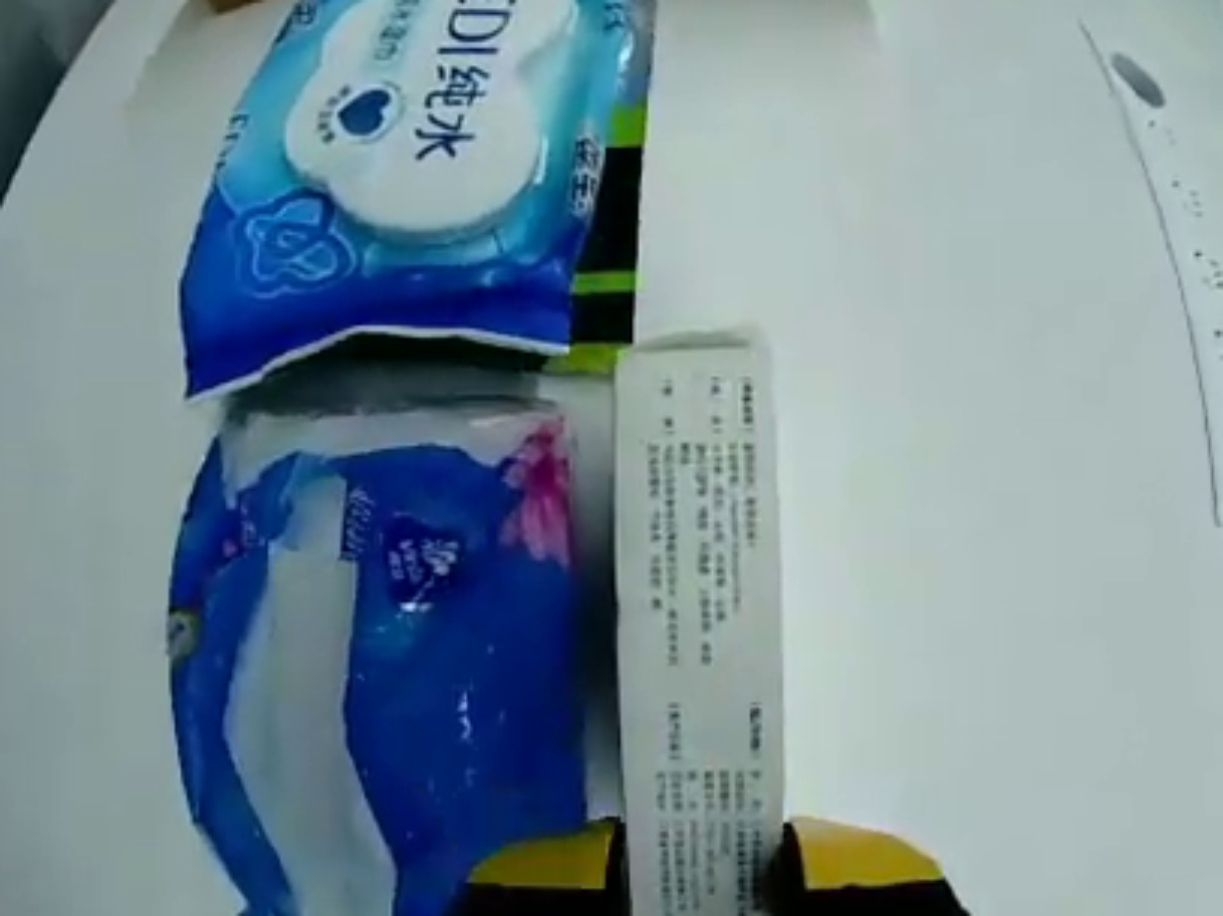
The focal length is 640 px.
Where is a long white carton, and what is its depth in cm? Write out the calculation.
Location: (703, 649)
Edge pixels: (617, 660), (780, 655)
Apparent span = sqrt((780 - 617)**2 + (660 - 655)**2) = 163 px
Real span ~ 2.7 cm
Depth = focal length * real span / apparent span = 640 * 2.7 / 163 = 10.6 cm
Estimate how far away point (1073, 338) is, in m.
0.194
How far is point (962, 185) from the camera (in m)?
0.190
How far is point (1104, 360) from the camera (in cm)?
19.7
